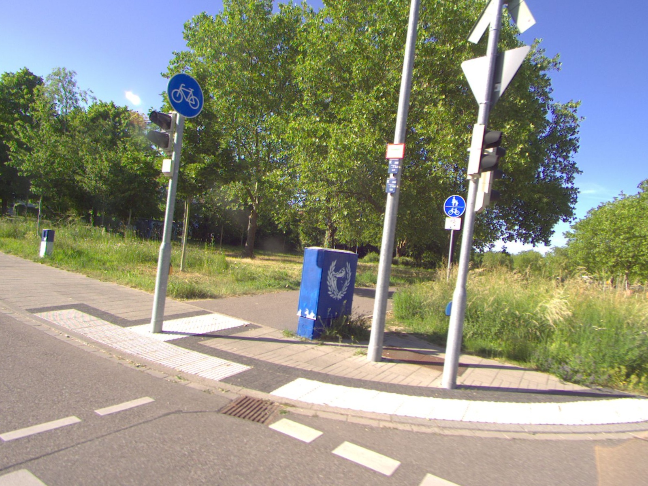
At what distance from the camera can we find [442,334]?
7.55m

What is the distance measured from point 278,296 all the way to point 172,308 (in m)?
3.01

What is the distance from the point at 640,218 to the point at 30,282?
54.8 metres

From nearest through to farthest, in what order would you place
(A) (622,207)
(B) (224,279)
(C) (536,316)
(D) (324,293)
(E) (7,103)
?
(D) (324,293) → (C) (536,316) → (B) (224,279) → (E) (7,103) → (A) (622,207)

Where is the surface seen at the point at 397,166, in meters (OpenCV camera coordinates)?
(1.02, -1.01, 5.54)

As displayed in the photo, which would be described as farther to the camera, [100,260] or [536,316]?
[100,260]

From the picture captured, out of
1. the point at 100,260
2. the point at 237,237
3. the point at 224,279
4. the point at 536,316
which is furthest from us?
the point at 237,237

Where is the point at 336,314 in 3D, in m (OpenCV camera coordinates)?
(0.20, 1.12, 6.42)

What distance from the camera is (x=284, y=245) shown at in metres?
52.7

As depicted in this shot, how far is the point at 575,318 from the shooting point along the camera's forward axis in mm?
7076

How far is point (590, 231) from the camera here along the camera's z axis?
50310mm

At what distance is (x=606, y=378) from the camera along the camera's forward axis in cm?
544

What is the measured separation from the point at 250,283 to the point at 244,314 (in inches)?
132

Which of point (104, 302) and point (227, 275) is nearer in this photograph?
point (104, 302)

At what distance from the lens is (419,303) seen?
29.4 ft

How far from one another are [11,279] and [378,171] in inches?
427

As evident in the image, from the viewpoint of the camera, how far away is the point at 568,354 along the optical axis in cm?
617

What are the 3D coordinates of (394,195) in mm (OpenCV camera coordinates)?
(981, -630, 5590)

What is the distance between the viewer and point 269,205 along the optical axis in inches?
674

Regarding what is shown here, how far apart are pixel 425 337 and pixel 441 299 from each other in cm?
153

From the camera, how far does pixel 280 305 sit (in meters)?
8.80

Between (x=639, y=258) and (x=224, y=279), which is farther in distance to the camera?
(x=639, y=258)

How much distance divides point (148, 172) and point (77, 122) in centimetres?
3154
